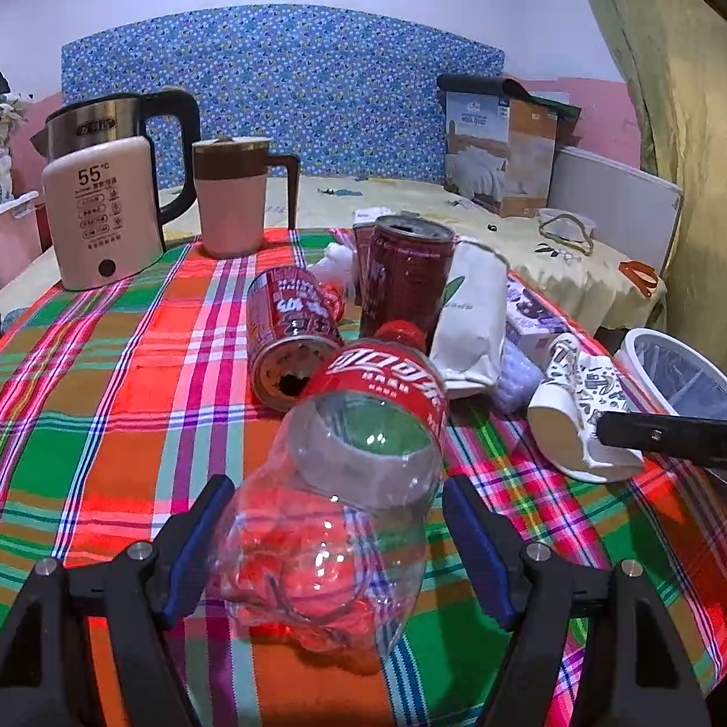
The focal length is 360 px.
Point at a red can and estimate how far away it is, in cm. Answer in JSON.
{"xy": [292, 334], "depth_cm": 16.1}
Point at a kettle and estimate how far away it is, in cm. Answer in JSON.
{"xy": [107, 219], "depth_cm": 28.5}
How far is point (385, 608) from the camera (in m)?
0.073
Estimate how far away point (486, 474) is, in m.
0.161
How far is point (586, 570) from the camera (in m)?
0.064
